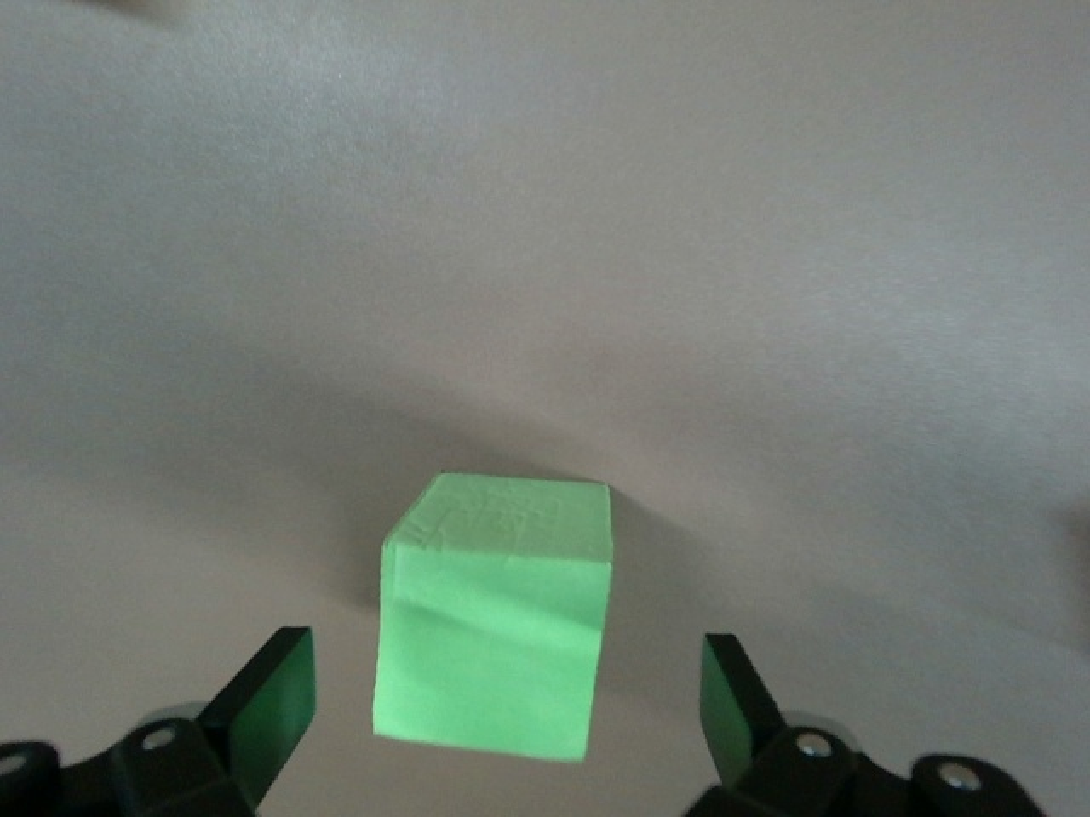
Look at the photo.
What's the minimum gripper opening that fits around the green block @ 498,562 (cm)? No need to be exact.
approx. 5 cm

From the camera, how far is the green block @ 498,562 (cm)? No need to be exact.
approx. 16 cm

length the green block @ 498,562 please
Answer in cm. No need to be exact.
approx. 8 cm

